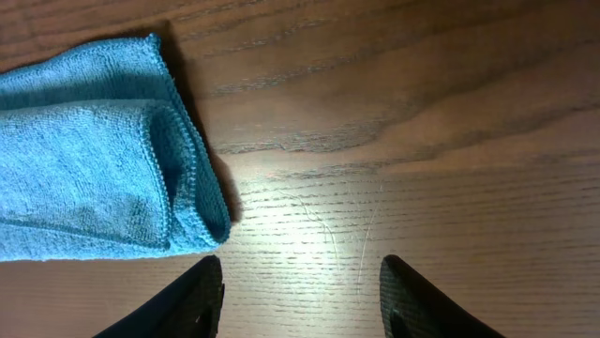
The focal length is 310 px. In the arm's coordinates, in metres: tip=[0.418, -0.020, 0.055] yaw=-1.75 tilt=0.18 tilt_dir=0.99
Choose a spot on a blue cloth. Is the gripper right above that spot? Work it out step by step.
Blue cloth: pixel (111, 195)
Going straight down, the gripper lands at: (320, 188)
Error right in the image ≈ -0.114 m
Error up in the image ≈ -0.006 m
Image right, in the arm's axes = (cos(yaw), sin(yaw)) = (cos(-1.75), sin(-1.75)) = (-0.178, -0.984)
Image up, in the arm's axes = (-sin(yaw), cos(yaw)) = (0.984, -0.178)
Move = error right × image right + error up × image up = -0.114 × (-0.178, -0.984) + (-0.006) × (0.984, -0.178) = (0.014, 0.113) m
Target = tip + move = (0.418, -0.020) + (0.014, 0.113) = (0.432, 0.093) m
Length of the move = √(0.014² + 0.113²) = 0.114 m
Lined up (within 0.02 m)? 0.114 ≥ 0.02, so no
